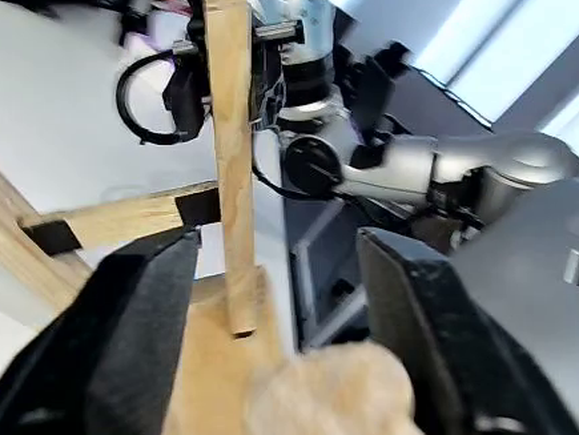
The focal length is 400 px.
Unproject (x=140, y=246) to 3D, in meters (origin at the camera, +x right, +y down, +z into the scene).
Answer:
(-0.030, 0.006, 0.081)

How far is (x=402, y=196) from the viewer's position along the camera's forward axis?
15.38 inches

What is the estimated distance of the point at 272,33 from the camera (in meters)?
0.237

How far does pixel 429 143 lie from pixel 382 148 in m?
0.046

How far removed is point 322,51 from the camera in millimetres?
345

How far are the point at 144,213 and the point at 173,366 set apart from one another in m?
0.195

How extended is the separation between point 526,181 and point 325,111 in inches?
7.05

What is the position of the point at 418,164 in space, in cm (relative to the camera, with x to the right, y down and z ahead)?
(12.2, -5.0, 38.1)

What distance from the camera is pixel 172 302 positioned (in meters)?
0.085

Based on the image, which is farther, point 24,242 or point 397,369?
point 24,242

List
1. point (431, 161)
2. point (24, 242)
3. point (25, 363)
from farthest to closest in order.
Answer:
point (431, 161) > point (24, 242) > point (25, 363)

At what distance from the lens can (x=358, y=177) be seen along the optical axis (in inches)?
15.55

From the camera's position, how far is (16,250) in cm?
25.9

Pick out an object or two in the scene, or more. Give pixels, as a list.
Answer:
- crossbar (116,218)

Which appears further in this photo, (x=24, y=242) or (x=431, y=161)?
(x=431, y=161)

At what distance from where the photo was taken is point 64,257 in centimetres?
28.6

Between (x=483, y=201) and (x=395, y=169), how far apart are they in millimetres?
82

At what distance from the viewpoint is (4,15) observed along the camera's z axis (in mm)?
647
